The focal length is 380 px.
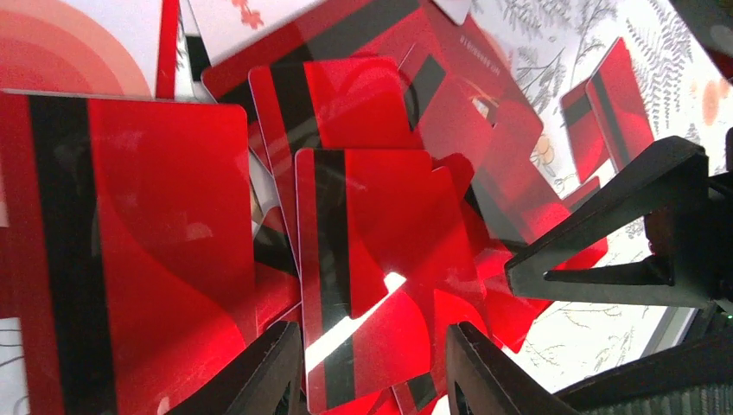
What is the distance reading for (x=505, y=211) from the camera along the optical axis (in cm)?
17.6

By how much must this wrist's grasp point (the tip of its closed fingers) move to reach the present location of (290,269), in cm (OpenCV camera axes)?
(-2.7, -1.4, 2.4)

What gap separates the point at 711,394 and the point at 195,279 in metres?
0.123

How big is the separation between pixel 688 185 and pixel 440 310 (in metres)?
0.097

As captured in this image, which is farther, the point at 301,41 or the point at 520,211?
the point at 520,211

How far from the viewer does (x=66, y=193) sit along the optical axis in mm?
88

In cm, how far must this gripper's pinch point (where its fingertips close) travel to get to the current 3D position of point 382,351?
4.3

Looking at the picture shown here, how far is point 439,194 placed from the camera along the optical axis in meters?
0.147

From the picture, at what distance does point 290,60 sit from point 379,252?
0.226 feet

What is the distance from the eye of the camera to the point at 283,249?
0.117 m

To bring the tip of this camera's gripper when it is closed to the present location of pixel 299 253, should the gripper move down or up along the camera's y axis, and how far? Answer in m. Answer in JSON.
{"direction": "up", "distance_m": 0.020}

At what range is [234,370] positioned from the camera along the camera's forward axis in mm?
66

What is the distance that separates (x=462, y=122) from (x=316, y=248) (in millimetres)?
83

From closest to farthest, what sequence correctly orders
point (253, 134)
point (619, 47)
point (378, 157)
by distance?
1. point (253, 134)
2. point (378, 157)
3. point (619, 47)

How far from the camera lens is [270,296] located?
4.58 inches

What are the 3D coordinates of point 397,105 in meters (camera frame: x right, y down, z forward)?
(0.011, -0.037, 0.138)

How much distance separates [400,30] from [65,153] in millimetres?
111

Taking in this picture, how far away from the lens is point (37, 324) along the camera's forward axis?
8.8 centimetres

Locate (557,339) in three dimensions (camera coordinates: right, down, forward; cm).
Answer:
(11.1, 7.8, 21.7)

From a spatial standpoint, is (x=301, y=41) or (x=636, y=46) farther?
(x=636, y=46)

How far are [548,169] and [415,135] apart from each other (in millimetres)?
96

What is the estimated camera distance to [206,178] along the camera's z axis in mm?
103

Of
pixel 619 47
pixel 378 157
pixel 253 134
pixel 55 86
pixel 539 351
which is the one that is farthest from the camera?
pixel 619 47

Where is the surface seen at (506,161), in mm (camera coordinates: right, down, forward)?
(64, -21, 175)

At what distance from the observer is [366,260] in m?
0.129

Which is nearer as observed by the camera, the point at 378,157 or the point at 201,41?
the point at 201,41

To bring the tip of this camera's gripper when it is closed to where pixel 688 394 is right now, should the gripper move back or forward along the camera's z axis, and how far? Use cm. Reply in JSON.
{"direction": "back", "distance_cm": 1.8}
